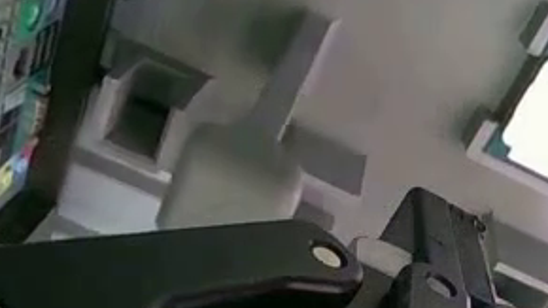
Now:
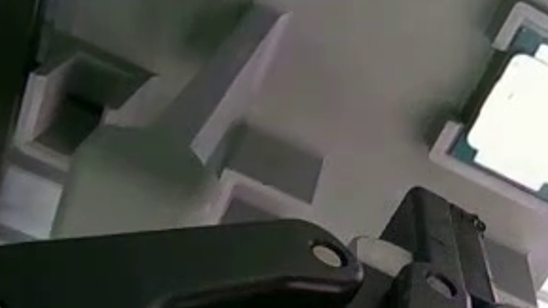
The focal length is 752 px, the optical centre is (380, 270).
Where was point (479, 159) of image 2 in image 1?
[512, 156]
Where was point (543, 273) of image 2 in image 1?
out of view
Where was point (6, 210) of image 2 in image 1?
[69, 204]
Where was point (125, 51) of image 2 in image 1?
[185, 56]
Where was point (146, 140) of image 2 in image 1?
[243, 137]
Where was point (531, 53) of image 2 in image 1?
out of view
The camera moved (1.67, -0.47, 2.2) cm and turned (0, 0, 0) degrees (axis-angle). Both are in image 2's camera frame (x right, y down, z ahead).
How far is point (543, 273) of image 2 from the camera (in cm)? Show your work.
Same point in image 1: out of view, so can't triangulate
Depth: about 31.9 cm
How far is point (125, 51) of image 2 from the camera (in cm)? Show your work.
Same point in image 1: (185, 56)
Lens distortion: small
Corrected for the turn = (185, 56) rotated by (0, 0, 0) degrees = (185, 56)
Disparity in x = 185 - 125 = 60 px
Pixels from centre = 185 - 380 = -195 px
Depth = (focal length * move right - pixels from centre * move ahead) / disparity = (752 * 1.67 - (-195) * 2.2) / 60 = (1255.84 - (-429)) / 60 = 1684.84 / 60 = 28.1 cm
